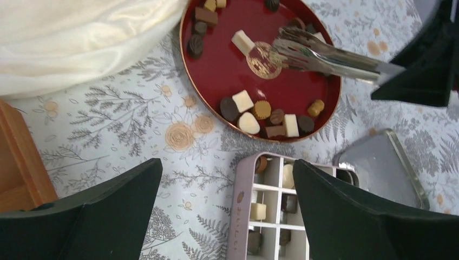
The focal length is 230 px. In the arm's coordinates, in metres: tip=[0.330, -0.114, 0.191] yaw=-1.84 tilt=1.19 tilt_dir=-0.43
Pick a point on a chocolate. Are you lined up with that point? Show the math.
Chocolate: at (195, 43)
Spot straight below the gripper: (179, 182)
Gap right in the picture ≈ 0.006 m
Gap up in the picture ≈ 0.202 m
Picture right, in the arm's axes = (cos(yaw), sin(yaw)) = (cos(-1.84), sin(-1.84)) = (-0.266, -0.964)
Picture up, in the arm's axes = (-sin(yaw), cos(yaw)) = (0.964, -0.266)
Move = gap right · picture right + gap up · picture up = 0.006 · (-0.266, -0.964) + 0.202 · (0.964, -0.266) = (0.193, -0.060) m
Goal = tip + move = (0.330, -0.114) + (0.193, -0.060) = (0.523, -0.174) m
Length of the move = √(0.193² + (-0.060)²) = 0.202 m
Lined up (within 0.02 m)? 0.202 ≥ 0.02, so no
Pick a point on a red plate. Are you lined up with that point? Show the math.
Red plate: at (222, 75)
Spot straight below the gripper: (179, 182)
Gap right in the picture ≈ 0.054 m
Gap up in the picture ≈ 0.165 m
Picture right, in the arm's axes = (cos(yaw), sin(yaw)) = (cos(-1.84), sin(-1.84)) = (-0.266, -0.964)
Picture up, in the arm's axes = (-sin(yaw), cos(yaw)) = (0.964, -0.266)
Move = gap right · picture right + gap up · picture up = 0.054 · (-0.266, -0.964) + 0.165 · (0.964, -0.266) = (0.145, -0.096) m
Goal = tip + move = (0.330, -0.114) + (0.145, -0.096) = (0.475, -0.210) m
Length of the move = √(0.145² + (-0.096)²) = 0.174 m
Lined up (within 0.02 m)? 0.174 ≥ 0.02, so no
